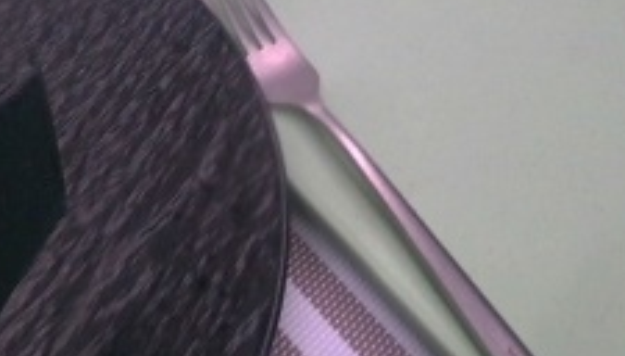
The point at (18, 335): more than 300 mm from the lens or not?
No.
Tell me the distance between the camera and the point at (398, 165). Use mm. Roughly is fine.
197 mm.
Please report the distance between the lens and the point at (151, 37). Use mm. Roughly is fine.
177 mm.
Measure the point at (398, 165) to the point at (151, 37), straight line. Use mm. Roughly is fine.
87 mm.
Work out how far the point at (18, 335) is from the point at (148, 101). Use mm. Roughly is fine.
68 mm.
Would the point at (104, 337) be farther from the viewpoint than the point at (148, 101)?
No.
Could you tell me how far apart the point at (104, 337) and the point at (254, 182) really are (mm)? Roughly is fine.
52 mm.
camera to the point at (254, 182) distance pls
Use mm. Roughly is fine.
161 mm.
